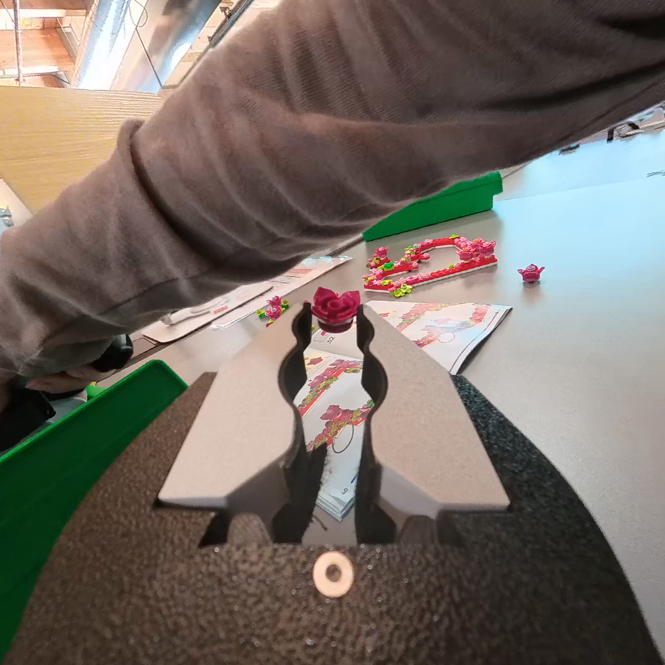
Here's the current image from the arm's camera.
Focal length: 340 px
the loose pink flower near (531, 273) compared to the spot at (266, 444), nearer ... the spot at (266, 444)
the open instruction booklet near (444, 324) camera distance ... 319 millimetres
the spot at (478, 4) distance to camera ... 97 millimetres
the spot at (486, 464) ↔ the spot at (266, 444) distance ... 47 millimetres
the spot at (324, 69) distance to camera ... 141 millimetres
